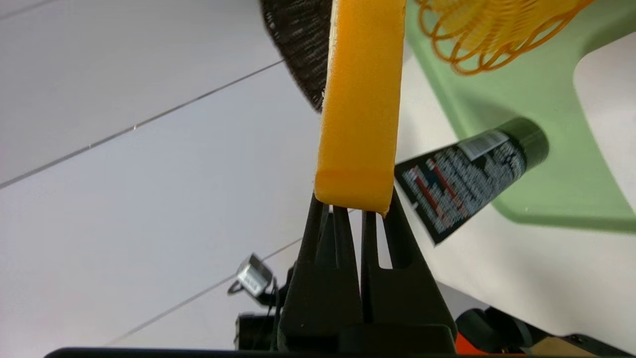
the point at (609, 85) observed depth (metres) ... 0.19
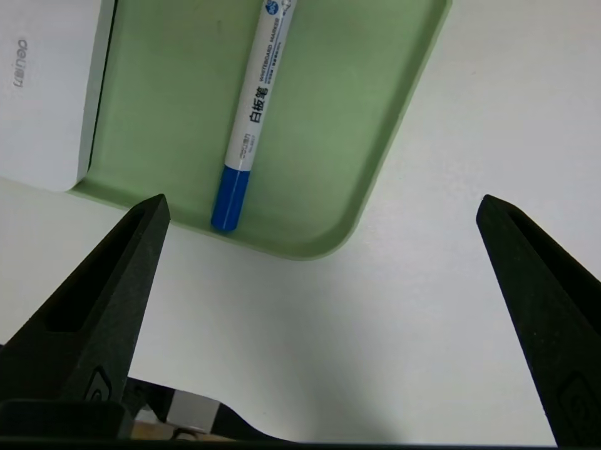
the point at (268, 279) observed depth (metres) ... 0.27
